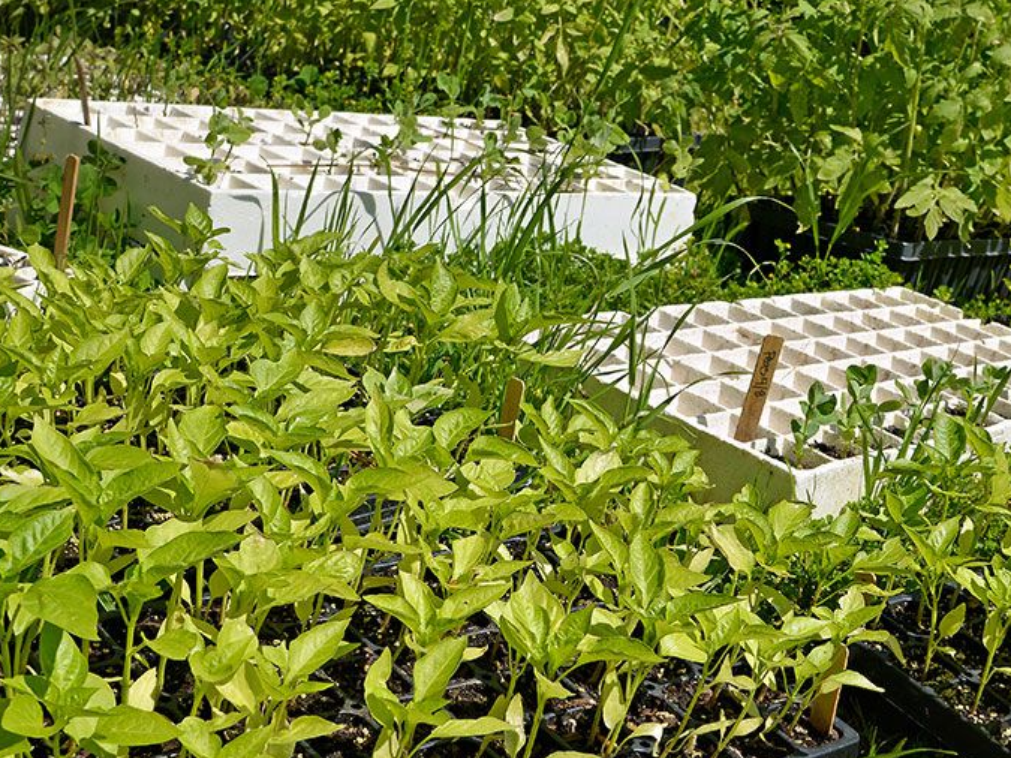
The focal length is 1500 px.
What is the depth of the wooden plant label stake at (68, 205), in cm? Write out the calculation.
Edges: (73, 155), (57, 268)
True span ≈ 18.5 cm
Span in pixels = √((73 - 57)² + (268 - 155)²) = 114 px
Distance = focal length · true span / span in pixels = 1500 · 18.5 / 114 = 243.4 cm
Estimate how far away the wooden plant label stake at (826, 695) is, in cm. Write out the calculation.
Edges: (840, 645), (816, 735)
True span ≈ 11.2 cm
Span in pixels = √((840 - 816)² + (735 - 645)²) = 93 px
Distance = focal length · true span / span in pixels = 1500 · 11.2 / 93 = 180.6 cm
